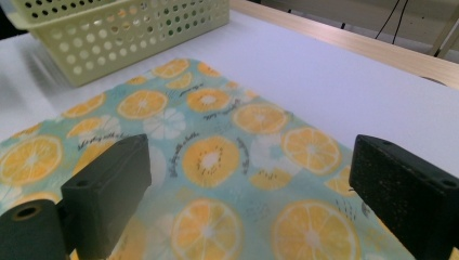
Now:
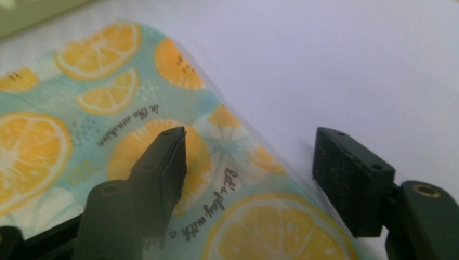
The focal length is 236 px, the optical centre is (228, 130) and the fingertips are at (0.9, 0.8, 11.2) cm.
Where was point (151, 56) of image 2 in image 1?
[196, 68]
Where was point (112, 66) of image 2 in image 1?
[178, 72]
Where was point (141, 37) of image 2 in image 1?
[189, 62]
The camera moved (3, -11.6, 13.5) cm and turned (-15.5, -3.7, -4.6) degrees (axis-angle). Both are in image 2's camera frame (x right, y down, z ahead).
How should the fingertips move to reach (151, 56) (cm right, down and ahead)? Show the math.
Same point in image 1: (196, 68)
Lens distortion: small
Corrected for the turn = (196, 68) rotated by (15.5, 3.7, 4.6) degrees = (217, -9)
Disparity in x = 217 − 151 = 66 px
Pixels from centre = 217 − 228 = -11 px
Depth = (focal length × move right − pixels from centre × move ahead) / disparity = (236 × 3 − (-11) × 13.5) / 66 = (708 − (-148.5)) / 66 = 856.5 / 66 = 13.0 cm
Right of the camera = (x − centre x) × depth / focal length = (151 − 228) × 13.0 / 236 = -4.2 cm
Down from the camera = (y − centre y) × depth / focal length = (56 − 130) × 13.0 / 236 = -4.1 cm
Offset = (right, down, depth) − fingertips = (-4.2, -4.1, 13.0) − (0.9, 0.8, 11.2) = (-5.1, -4.9, 1.8) cm
Is that point where the fingertips would close? no
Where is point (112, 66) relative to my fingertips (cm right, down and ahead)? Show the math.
Same point in image 1: (178, 72)
Lens distortion: small
Corrected for the turn = (178, 72) rotated by (15.5, 3.7, 4.6) degrees = (197, -5)
Disparity in x = 197 − 112 = 85 px
Pixels from centre = 197 − 228 = -31 px
Depth = (focal length × move right − pixels from centre × move ahead) / disparity = (236 × 3 − (-31) × 13.5) / 85 = (708 − (-418.5)) / 85 = 1126.5 / 85 = 13.3 cm
Right of the camera = (x − centre x) × depth / focal length = (112 − 228) × 13.3 / 236 = -6.5 cm
Down from the camera = (y − centre y) × depth / focal length = (66 − 130) × 13.3 / 236 = -3.6 cm
Offset = (right, down, depth) − fingertips = (-6.5, -3.6, 13.3) − (0.9, 0.8, 11.2) = (-7.4, -4.4, 2.1) cm
Is that point where the fingertips would close? no
